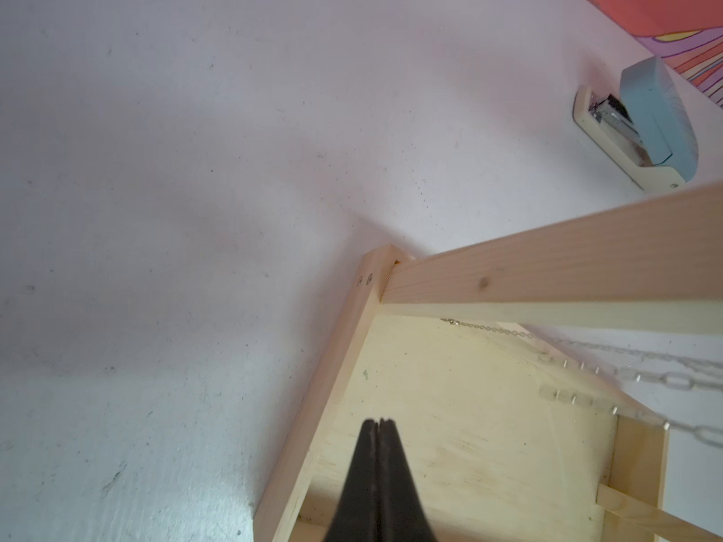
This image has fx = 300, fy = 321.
What's the distance between the surface at column 248, row 182 and the surface at column 295, row 147 (millimetres)? Digits only. 36
Work out how far the surface at column 513, row 107 is from the camera's viewpoint. In millimetres, please. Digits only. 268
Tell me the distance between the surface at column 513, row 107 and the surface at column 356, row 329. In millimetres, please. Digits only. 246
